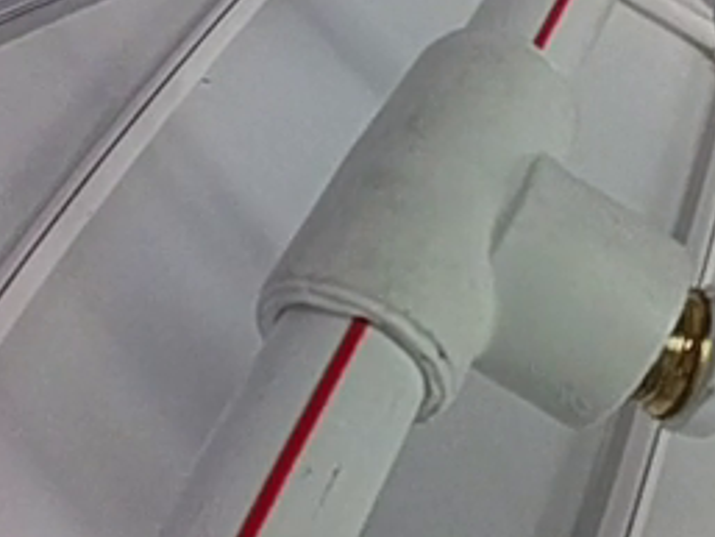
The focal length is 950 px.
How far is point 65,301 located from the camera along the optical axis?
539mm

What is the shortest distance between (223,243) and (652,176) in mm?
337

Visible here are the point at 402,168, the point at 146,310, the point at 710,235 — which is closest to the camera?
the point at 402,168

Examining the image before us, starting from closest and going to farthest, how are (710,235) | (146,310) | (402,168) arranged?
(402,168) → (146,310) → (710,235)

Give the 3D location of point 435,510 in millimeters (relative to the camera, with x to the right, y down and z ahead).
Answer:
(43, 140, 537)

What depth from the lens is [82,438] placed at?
1.659ft

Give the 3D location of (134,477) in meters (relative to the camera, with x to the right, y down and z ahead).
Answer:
(-0.123, 0.113, 0.503)

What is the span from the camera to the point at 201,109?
2.061ft

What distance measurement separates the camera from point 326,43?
26.90 inches

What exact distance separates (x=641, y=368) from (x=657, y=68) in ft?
2.23

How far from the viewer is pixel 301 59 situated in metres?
0.67

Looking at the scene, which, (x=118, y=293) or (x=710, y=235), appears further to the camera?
(x=710, y=235)

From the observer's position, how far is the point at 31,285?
529 mm

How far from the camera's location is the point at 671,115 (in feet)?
2.44

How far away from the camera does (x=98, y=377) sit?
0.52 metres

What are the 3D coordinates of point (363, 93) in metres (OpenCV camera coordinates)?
(0.003, -0.124, 0.670)

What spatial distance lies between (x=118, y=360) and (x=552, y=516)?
271 millimetres

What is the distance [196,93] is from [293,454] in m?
0.53

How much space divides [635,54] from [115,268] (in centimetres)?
47.2

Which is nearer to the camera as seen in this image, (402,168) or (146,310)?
(402,168)

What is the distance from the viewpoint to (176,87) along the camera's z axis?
61.0 cm

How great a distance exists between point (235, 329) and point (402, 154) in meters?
0.41
